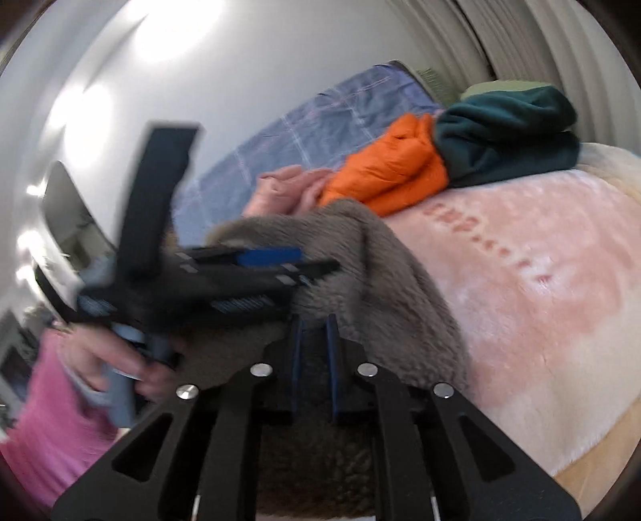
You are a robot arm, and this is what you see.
Operator: Pixel x=132, y=334 and pixel x=164, y=220: distance (inches)? Return JSON.
Robot: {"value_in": 3.4}
Operator: Estimate the extra distance from the camera to pixel x=184, y=238 compared with pixel x=485, y=187. (in inches) Return JSON.
Robot: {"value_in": 40.1}
Operator: Pixel x=485, y=187 and pixel x=364, y=251: distance (inches)? Return JSON.
Robot: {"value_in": 8.7}
Operator: Please determine how far apart pixel x=184, y=238 and pixel x=319, y=122 are. (in inches) Return JSON.
Robot: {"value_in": 38.6}
